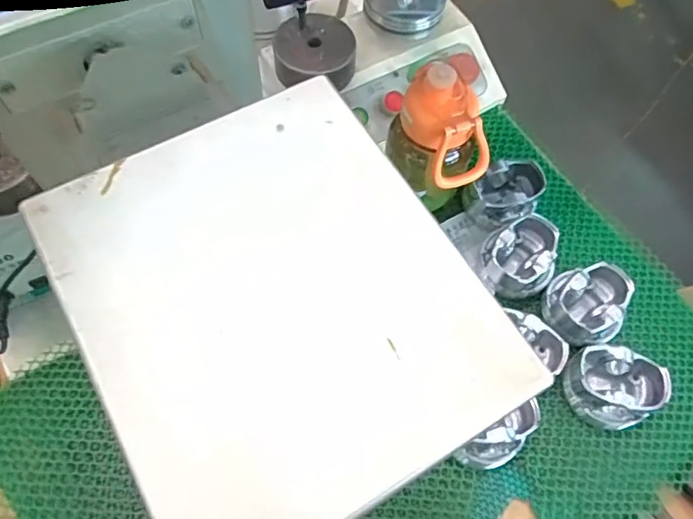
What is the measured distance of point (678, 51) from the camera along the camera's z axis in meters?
1.68

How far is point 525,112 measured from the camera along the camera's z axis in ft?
5.49

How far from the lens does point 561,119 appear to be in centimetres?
164.2

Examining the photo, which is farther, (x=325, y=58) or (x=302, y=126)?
(x=325, y=58)

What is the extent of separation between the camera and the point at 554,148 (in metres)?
1.68

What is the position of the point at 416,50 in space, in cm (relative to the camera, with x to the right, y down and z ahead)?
(8.5, -25.5, 65.6)

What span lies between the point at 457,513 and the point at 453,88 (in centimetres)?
37.9

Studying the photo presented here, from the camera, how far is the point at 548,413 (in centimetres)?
52.5

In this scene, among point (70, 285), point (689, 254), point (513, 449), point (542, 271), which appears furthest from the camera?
point (689, 254)

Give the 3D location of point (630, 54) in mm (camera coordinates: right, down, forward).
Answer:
(836, -605, 1579)

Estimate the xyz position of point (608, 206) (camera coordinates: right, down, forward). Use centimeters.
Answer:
(79.9, -16.2, 162.9)

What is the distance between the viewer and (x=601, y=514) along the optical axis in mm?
491

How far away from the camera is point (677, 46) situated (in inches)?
66.16

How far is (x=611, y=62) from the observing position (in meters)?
1.53

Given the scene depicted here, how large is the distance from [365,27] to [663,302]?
0.47 m

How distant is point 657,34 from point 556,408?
164.8cm

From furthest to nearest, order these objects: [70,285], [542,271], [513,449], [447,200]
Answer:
[447,200] → [542,271] → [513,449] → [70,285]

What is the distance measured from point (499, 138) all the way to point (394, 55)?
0.538 feet

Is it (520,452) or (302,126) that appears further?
(520,452)

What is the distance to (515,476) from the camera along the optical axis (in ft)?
1.62

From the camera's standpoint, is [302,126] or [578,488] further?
[578,488]

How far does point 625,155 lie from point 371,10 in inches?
47.30

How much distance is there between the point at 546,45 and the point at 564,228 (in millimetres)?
1178
